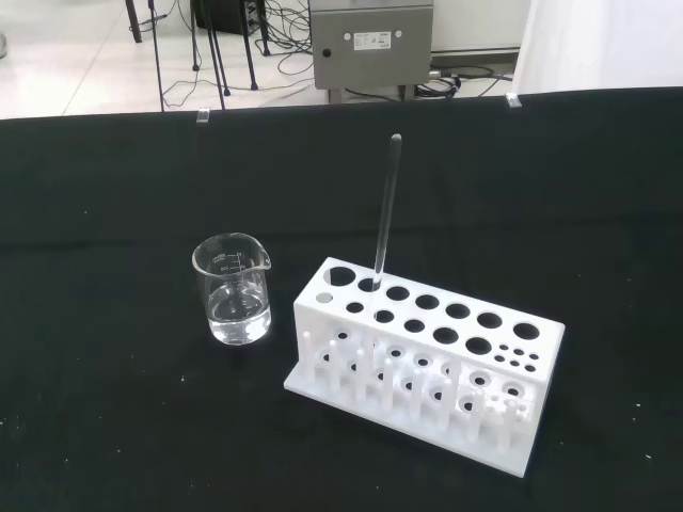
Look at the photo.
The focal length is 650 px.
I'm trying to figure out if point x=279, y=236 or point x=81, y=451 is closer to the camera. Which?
point x=81, y=451
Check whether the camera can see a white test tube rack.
yep
